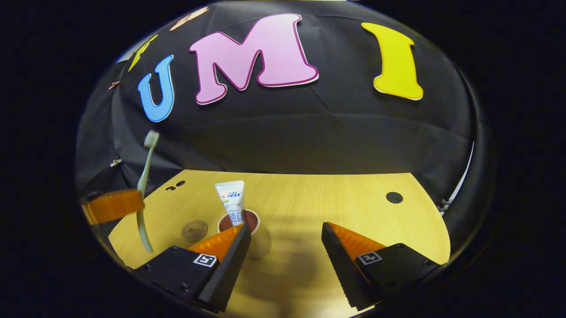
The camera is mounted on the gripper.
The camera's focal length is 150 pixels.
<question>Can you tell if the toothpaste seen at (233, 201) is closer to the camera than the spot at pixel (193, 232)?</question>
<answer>yes</answer>
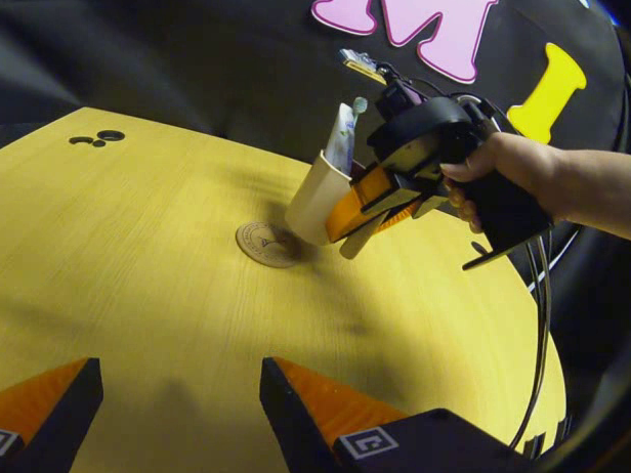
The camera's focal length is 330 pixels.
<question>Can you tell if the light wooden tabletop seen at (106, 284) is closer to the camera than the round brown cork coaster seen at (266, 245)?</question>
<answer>yes</answer>
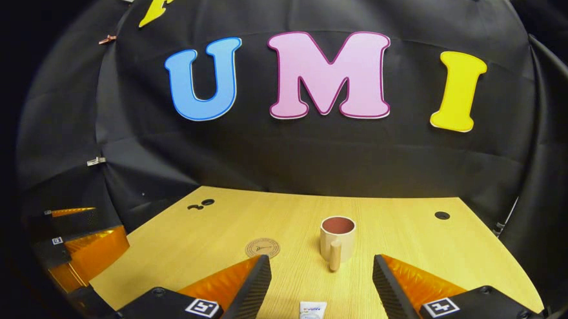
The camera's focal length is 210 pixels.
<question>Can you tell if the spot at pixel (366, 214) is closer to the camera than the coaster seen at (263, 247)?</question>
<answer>no</answer>
